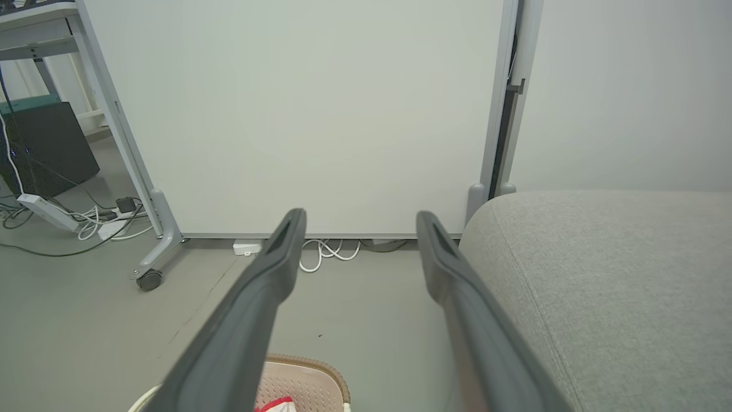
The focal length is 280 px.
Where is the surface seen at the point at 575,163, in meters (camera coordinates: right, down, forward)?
(0.536, -0.105, 0.698)

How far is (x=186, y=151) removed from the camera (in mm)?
786

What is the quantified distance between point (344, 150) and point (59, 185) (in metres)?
1.869

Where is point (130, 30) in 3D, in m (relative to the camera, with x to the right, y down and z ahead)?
(-0.561, -0.421, 0.641)

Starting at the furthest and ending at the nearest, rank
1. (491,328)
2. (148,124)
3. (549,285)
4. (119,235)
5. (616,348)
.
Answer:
(119,235) > (148,124) > (549,285) > (616,348) > (491,328)

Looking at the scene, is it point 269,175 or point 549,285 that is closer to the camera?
point 549,285

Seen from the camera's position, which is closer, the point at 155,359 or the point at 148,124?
the point at 155,359

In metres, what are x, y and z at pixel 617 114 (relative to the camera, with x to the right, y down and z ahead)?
(0.591, -0.212, 0.627)

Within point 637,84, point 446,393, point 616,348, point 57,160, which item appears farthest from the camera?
point 57,160

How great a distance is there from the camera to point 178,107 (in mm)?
726

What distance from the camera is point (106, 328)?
0.695 m

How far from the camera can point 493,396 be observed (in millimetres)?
51

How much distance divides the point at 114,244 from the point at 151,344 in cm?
62.3

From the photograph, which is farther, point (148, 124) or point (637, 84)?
point (148, 124)

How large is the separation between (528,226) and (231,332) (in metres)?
0.413

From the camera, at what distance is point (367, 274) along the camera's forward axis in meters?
0.825

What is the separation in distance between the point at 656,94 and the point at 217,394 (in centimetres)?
92.2

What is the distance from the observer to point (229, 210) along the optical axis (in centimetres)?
87.3

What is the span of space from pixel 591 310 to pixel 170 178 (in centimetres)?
100.3

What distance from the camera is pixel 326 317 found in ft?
2.294

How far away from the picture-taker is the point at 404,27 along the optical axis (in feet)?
1.949

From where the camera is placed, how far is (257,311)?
0.069 meters

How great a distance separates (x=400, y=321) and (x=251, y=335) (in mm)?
673
